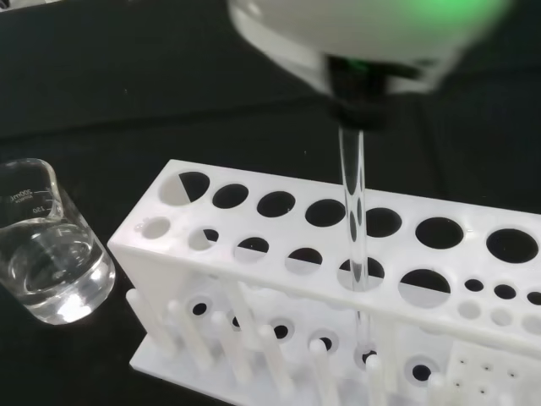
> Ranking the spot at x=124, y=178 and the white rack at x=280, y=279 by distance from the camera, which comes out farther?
the spot at x=124, y=178
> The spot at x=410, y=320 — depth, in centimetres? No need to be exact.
about 22 centimetres
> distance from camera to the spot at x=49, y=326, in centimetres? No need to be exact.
about 36 centimetres
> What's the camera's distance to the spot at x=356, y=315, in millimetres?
about 321 millimetres
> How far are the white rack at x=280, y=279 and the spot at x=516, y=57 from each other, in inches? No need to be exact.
about 14 inches
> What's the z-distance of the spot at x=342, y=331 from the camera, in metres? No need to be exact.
about 0.32 metres
